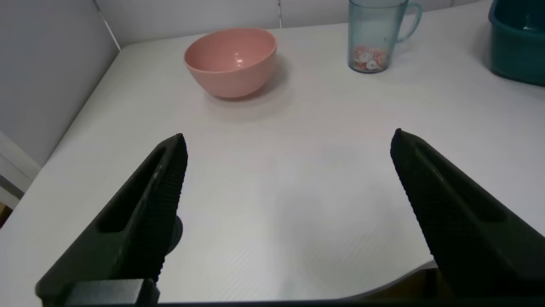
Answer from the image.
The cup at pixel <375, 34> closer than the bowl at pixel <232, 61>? Yes.
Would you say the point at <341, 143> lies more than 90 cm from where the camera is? No.
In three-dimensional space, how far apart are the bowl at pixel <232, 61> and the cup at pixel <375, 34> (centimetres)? 24.4 cm or so.
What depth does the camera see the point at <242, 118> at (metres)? Roughly 0.422 m from the viewpoint.
